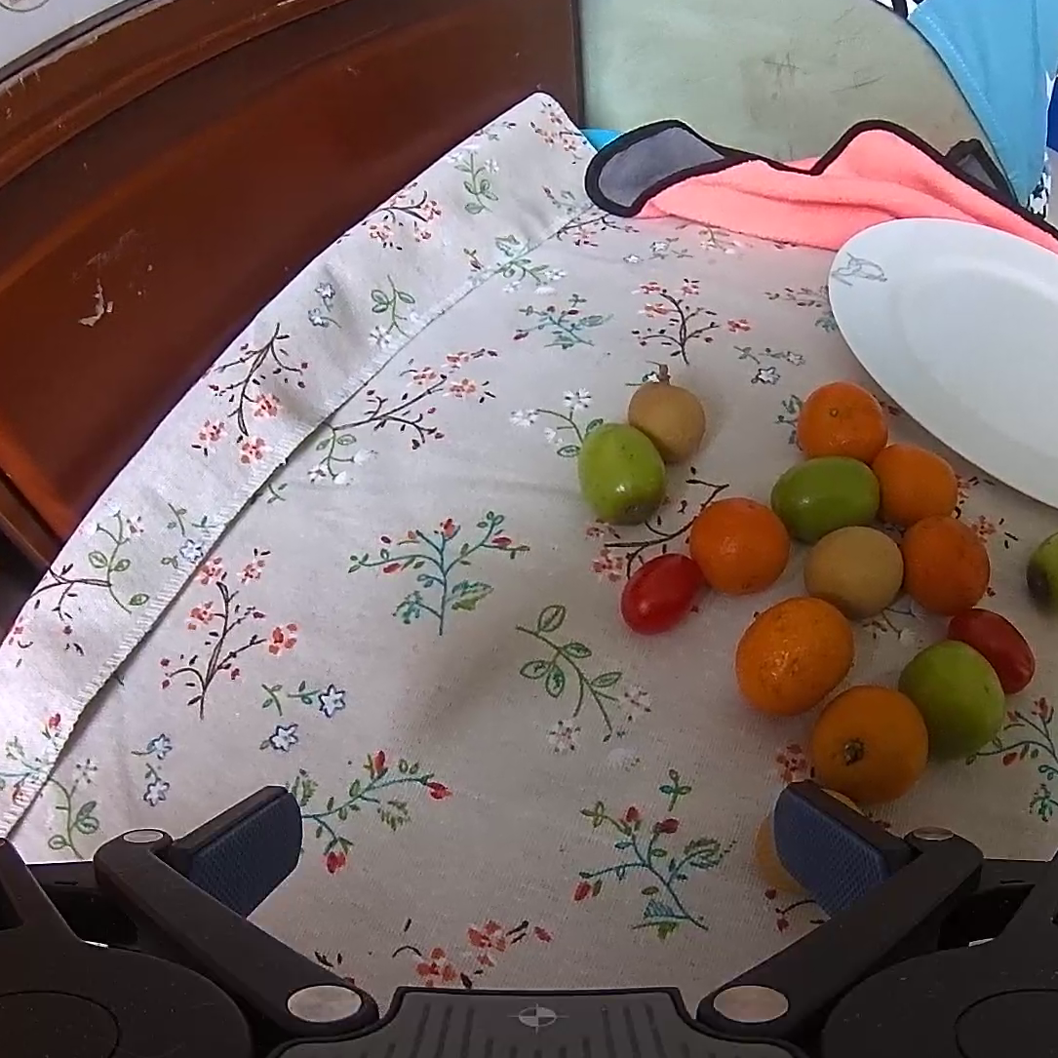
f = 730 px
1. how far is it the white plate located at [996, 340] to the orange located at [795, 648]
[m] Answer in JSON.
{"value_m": 0.219}
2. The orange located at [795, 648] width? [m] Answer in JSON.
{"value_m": 0.035}
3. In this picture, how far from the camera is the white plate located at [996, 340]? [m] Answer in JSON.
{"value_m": 0.272}
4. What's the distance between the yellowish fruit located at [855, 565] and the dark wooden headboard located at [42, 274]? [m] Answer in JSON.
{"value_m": 0.284}
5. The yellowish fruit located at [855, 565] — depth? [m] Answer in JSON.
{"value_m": 0.200}
